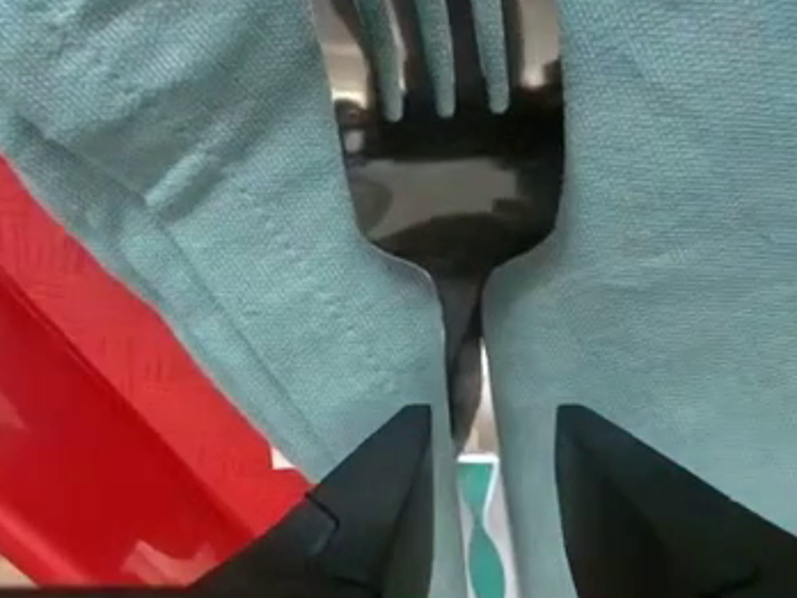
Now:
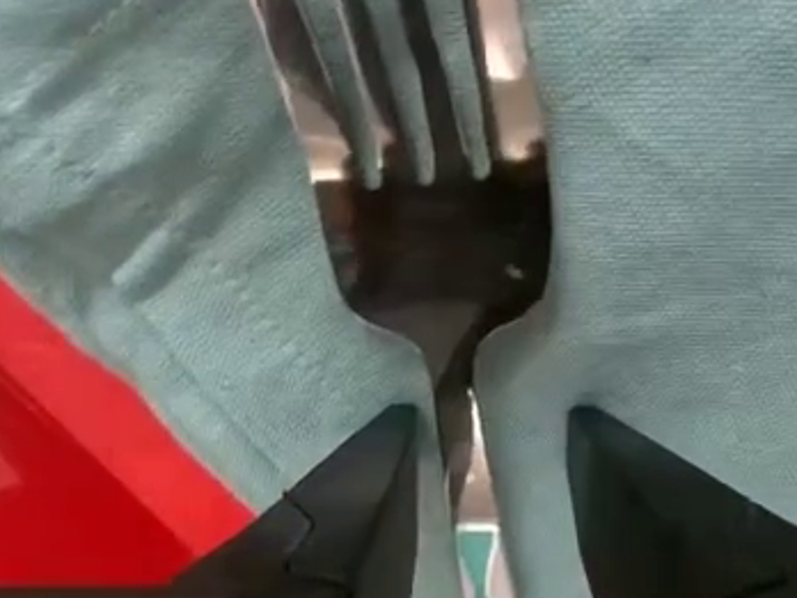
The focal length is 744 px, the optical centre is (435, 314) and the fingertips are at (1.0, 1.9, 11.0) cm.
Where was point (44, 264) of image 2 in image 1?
[81, 180]
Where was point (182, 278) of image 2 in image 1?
[212, 202]
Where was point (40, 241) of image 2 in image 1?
[79, 156]
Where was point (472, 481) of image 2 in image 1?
[476, 416]
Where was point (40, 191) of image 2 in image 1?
[83, 103]
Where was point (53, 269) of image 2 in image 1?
[90, 186]
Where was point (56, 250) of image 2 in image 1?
[93, 167]
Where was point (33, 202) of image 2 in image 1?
[76, 115]
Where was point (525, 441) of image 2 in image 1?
[530, 382]
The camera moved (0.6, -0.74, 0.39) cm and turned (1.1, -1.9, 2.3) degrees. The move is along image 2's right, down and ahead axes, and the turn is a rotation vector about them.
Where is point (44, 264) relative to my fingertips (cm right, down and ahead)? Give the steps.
In image 1: (81, 180)
Lens distortion: small
Without the rotation = (81, 180) rotated by (-1.1, 1.9, -2.3) degrees = (107, 210)
Parallax in x = 107 - 44 = 63 px
Pixels from centre = 107 - 435 = -328 px
Depth = (focal length × move right - pixels from centre × move ahead) / parallax = (744 × 0.6 - (-328) × 0.39) / 63 = (446.4 - (-127.92)) / 63 = 574.32 / 63 = 9.1 cm
Right of the camera = (x - centre x) × depth / focal length = (44 - 435) × 9.1 / 744 = -4.8 cm
Down from the camera = (y - centre y) × depth / focal length = (264 - 314) × 9.1 / 744 = -0.6 cm
Offset = (right, down, depth) - fingertips = (-4.8, -0.6, 9.1) - (1.0, 1.9, 11.0) = (-5.8, -2.5, -1.9) cm
Is that point where the fingertips would close? no
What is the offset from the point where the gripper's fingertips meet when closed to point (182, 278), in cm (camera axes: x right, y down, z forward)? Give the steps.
In image 1: (212, 202)
Lens distortion: small
Without the rotation = (212, 202) rotated by (-1.1, 1.9, -2.3) degrees = (235, 226)
Parallax in x = 235 - 182 = 53 px
Pixels from centre = 235 - 435 = -200 px
Depth = (focal length × move right - pixels from centre × move ahead) / parallax = (744 × 0.6 - (-200) × 0.39) / 53 = (446.4 - (-78)) / 53 = 524.4 / 53 = 9.9 cm
Right of the camera = (x - centre x) × depth / focal length = (182 - 435) × 9.9 / 744 = -3.4 cm
Down from the camera = (y - centre y) × depth / focal length = (278 - 314) × 9.9 / 744 = -0.5 cm
Offset = (right, down, depth) - fingertips = (-3.4, -0.5, 9.9) - (1.0, 1.9, 11.0) = (-4.4, -2.4, -1.1) cm
Is that point where the fingertips would close? no
